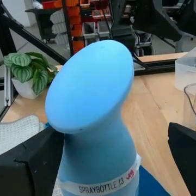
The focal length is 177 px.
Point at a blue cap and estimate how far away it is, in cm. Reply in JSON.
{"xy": [91, 103], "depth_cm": 8.3}
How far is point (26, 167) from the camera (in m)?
0.06
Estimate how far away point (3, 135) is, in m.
0.38
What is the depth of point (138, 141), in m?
0.36
